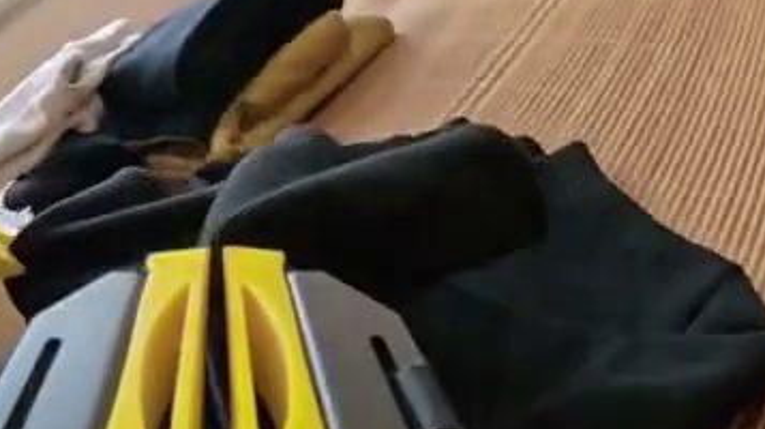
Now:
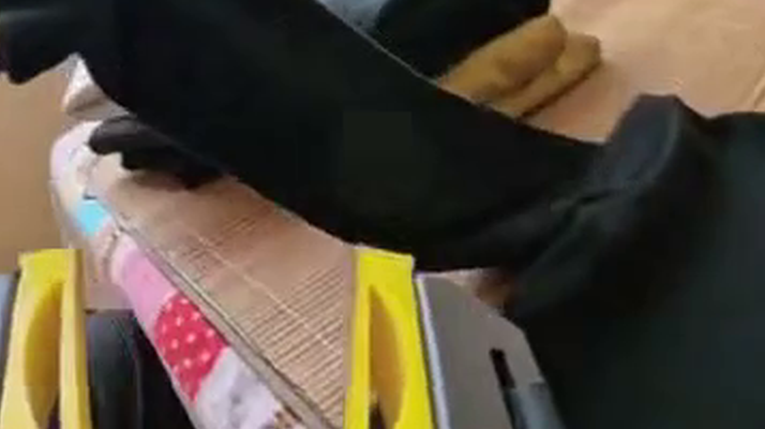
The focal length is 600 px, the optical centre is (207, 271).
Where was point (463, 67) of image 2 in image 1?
[260, 77]
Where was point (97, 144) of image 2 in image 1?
[11, 203]
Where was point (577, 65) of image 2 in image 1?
[369, 46]
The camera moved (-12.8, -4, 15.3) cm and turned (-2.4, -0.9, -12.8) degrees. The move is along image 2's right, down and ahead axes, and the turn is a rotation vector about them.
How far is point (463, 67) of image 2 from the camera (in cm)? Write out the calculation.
In image 1: (260, 77)
Lens distortion: too large to triangulate
Depth ≈ 56.9 cm
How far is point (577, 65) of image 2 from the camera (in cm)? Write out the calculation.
In image 1: (369, 46)
Lens distortion: too large to triangulate
Depth ≈ 58.1 cm
